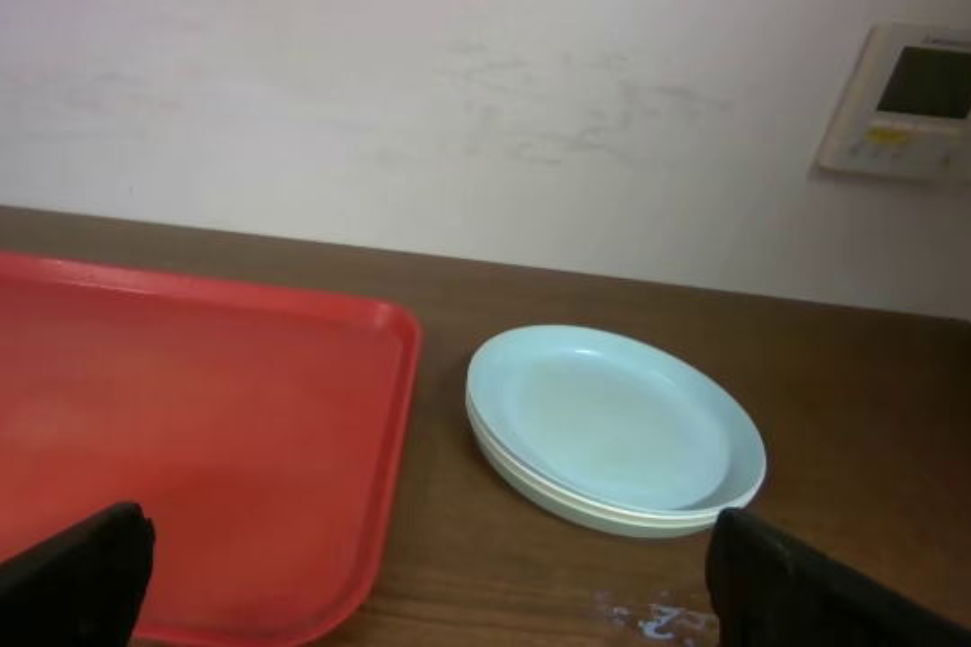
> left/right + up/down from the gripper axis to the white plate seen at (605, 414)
12.3 cm to the right and 15.6 cm down
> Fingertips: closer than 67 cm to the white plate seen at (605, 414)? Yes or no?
Yes
